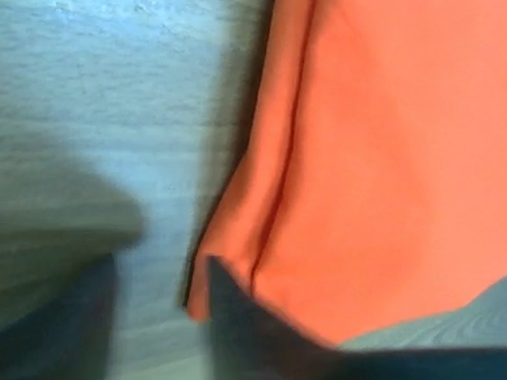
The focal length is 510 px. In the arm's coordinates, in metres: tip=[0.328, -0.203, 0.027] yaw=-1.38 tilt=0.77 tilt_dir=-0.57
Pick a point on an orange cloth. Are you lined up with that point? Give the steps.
Orange cloth: at (426, 112)
Spot straight below the gripper: (140, 249)
Offset right in the image: about 0.099 m
Offset up in the image: about 0.036 m
Image right, in the arm's axes = (cos(yaw), sin(yaw)) = (cos(-1.38), sin(-1.38)) = (0.190, -0.982)
Image up, in the arm's axes = (-sin(yaw), cos(yaw)) = (0.982, 0.190)
Move = offset right * image right + offset up * image up = 0.099 * (0.190, -0.982) + 0.036 * (0.982, 0.190) = (0.054, -0.090) m
Goal = tip + move = (0.328, -0.203) + (0.054, -0.090) = (0.382, -0.293) m
Distance to move = sqrt(0.054^2 + (-0.090)^2) = 0.105 m
Lined up (within 0.02 m)? 0.105 >= 0.02, so no
